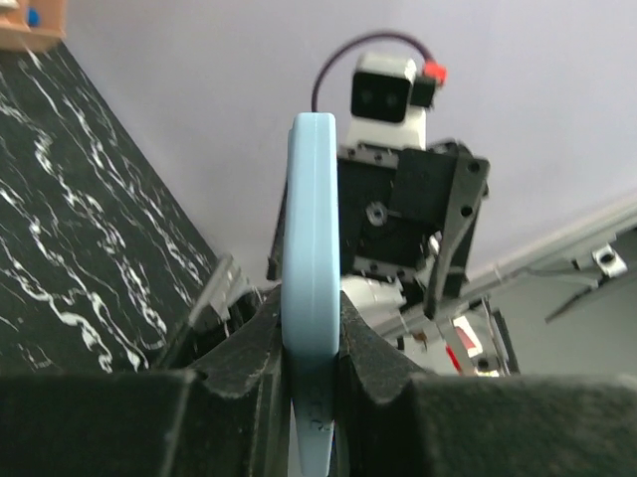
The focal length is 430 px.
### How far is the point at 419,417 from where the picture was taken (cm)?
3.4 cm

### Tell me the distance from the camera to the point at 53,39. I need it in cm.
61.1 cm

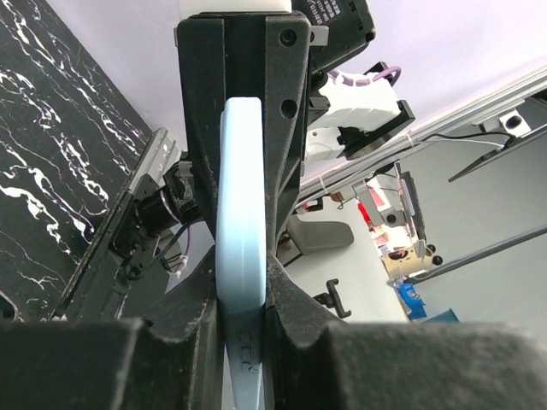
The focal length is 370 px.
### How far is the point at 258,260 from where the picture was taken (cm)?
8.8 cm

### Tell me the distance from the camera to the point at 7,384. I need it in cm.
2.8 cm

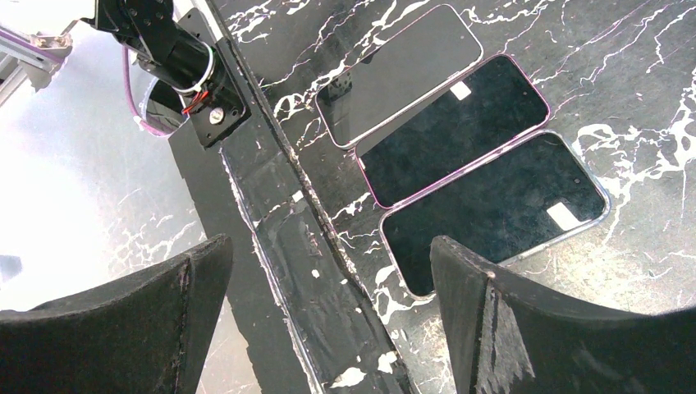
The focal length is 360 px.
### How far is the point at 107,294 from where the picture was taken (cm)?
8.3 cm

### Tell me the distance from the camera to the point at 482,190. I need it in cm.
26.5 cm

